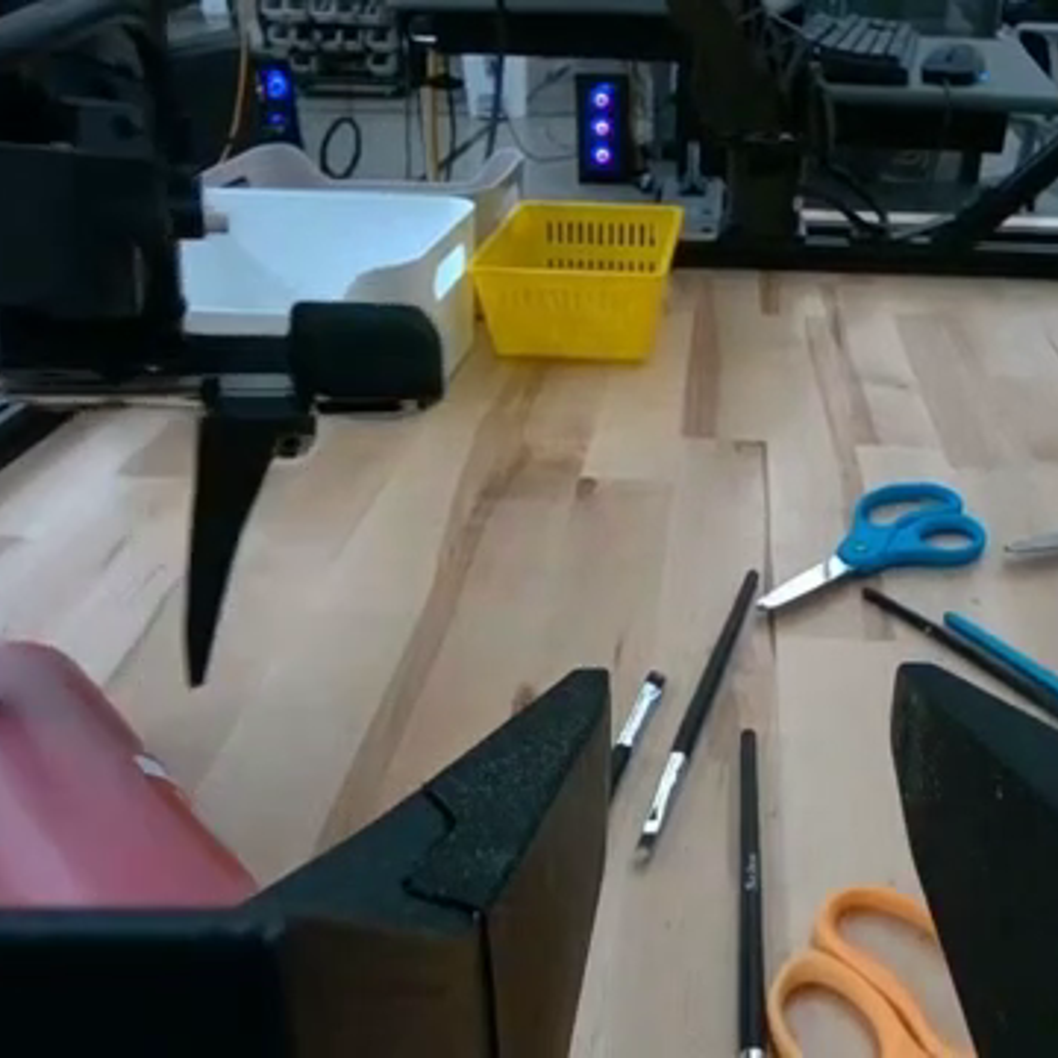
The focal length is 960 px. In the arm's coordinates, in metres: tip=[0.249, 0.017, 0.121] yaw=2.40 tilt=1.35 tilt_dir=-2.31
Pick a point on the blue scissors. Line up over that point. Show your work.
Blue scissors: at (933, 539)
Spot straight below the gripper: below the image
Error right in the image ≈ 0.101 m
Error up in the image ≈ 0.261 m
Image right, in the arm's axes = (cos(yaw), sin(yaw)) = (cos(2.40), sin(2.40)) = (-0.737, 0.675)
Image up, in the arm's axes = (-sin(yaw), cos(yaw)) = (-0.675, -0.737)
Move = error right × image right + error up × image up = 0.101 × (-0.737, 0.675) + 0.261 × (-0.675, -0.737) = (-0.251, -0.124) m
Target = tip + move = (0.249, 0.017) + (-0.251, -0.124) = (-0.002, -0.107) m
Length of the move = √((-0.251)² + (-0.124)²) = 0.280 m
Already lined up (within 0.02 m)? 0.280 ≥ 0.02, so no
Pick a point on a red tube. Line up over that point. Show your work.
Red tube: at (63, 827)
Spot straight below the gripper: below the image
Error right in the image ≈ -0.144 m
Error up in the image ≈ 0.058 m
Image right, in the arm's axes = (cos(yaw), sin(yaw)) = (cos(2.40), sin(2.40)) = (-0.737, 0.675)
Image up, in the arm's axes = (-sin(yaw), cos(yaw)) = (-0.675, -0.737)
Move = error right × image right + error up × image up = -0.144 × (-0.737, 0.675) + 0.058 × (-0.675, -0.737) = (0.067, -0.140) m
Target = tip + move = (0.249, 0.017) + (0.067, -0.140) = (0.316, -0.123) m
Length of the move = √(0.067² + (-0.140)²) = 0.155 m
Already lined up (within 0.02 m)? 0.155 ≥ 0.02, so no
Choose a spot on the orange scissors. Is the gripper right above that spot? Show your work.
Orange scissors: at (833, 968)
Spot straight below the gripper: below the image
Error right in the image ≈ 0.030 m
Error up in the image ≈ 0.057 m
Image right, in the arm's axes = (cos(yaw), sin(yaw)) = (cos(2.40), sin(2.40)) = (-0.737, 0.675)
Image up, in the arm's axes = (-sin(yaw), cos(yaw)) = (-0.675, -0.737)
Move = error right × image right + error up × image up = 0.030 × (-0.737, 0.675) + 0.057 × (-0.675, -0.737) = (-0.061, -0.022) m
Target = tip + move = (0.249, 0.017) + (-0.061, -0.022) = (0.188, -0.005) m
Length of the move = √((-0.061)² + (-0.022)²) = 0.065 m
Lined up (within 0.02 m)? 0.065 ≥ 0.02, so no
